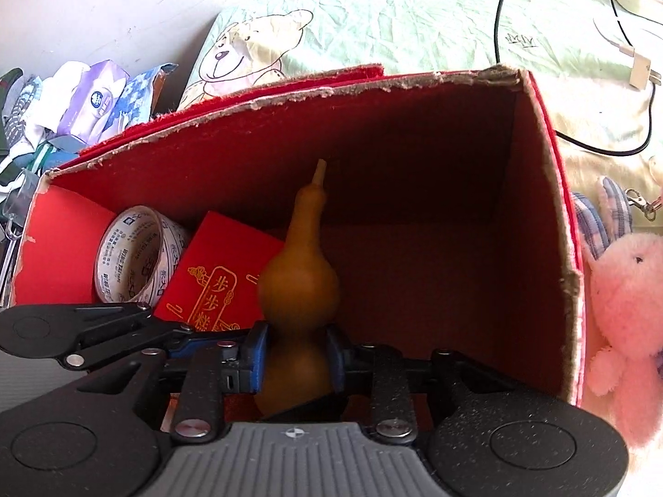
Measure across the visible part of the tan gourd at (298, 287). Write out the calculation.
True size ≈ 3.4 cm
Opposite edges: (257, 286), (339, 289)
Size in the image = √((339 − 257)² + (289 − 286)²) = 82 px
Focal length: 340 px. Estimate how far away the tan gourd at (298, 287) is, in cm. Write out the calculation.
Depth = focal length × true size / size in the image = 340 × 3.4 / 82 = 14.1 cm
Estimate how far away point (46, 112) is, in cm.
40.5
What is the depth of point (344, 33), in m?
0.310
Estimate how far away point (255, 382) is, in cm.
9.7
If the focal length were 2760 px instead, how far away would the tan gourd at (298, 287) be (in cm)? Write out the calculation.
Depth = focal length × true size / size in the image = 2760 × 3.4 / 82 = 114.4 cm
